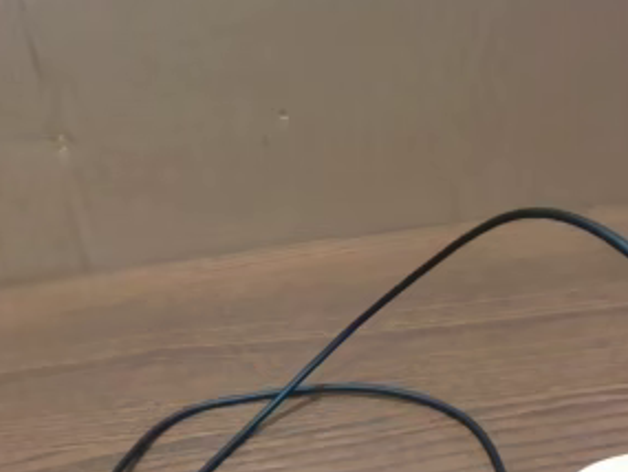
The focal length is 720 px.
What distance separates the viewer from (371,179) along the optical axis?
626 millimetres

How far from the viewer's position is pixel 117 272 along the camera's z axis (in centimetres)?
62.9

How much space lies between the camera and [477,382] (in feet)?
1.40

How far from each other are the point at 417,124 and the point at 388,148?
3.0cm

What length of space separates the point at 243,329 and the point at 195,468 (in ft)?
0.48

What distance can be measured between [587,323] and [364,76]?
0.26m

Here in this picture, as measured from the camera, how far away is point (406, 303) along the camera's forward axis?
0.52 metres

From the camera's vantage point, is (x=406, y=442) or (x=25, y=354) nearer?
(x=406, y=442)

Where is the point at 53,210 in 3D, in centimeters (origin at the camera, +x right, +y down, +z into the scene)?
(-23.2, -2.3, 61.9)

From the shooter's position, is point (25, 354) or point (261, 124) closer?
point (25, 354)

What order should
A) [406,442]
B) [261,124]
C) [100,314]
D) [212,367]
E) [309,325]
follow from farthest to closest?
[261,124] > [100,314] > [309,325] > [212,367] > [406,442]

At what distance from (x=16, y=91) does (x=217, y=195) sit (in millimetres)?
189

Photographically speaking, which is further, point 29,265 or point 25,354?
point 29,265

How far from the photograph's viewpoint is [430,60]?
0.59 m

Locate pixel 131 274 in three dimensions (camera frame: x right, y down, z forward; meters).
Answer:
(-0.163, 0.034, 0.622)

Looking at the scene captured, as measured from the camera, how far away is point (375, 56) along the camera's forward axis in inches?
23.21

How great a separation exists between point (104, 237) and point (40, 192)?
68mm

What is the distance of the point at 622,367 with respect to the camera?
428mm

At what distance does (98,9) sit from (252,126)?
0.15m

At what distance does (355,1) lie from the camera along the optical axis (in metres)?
0.57

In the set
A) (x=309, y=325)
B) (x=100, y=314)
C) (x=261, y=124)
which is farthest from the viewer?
(x=261, y=124)

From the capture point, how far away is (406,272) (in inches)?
22.24

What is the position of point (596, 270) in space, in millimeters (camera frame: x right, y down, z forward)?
(202, 25, 536)
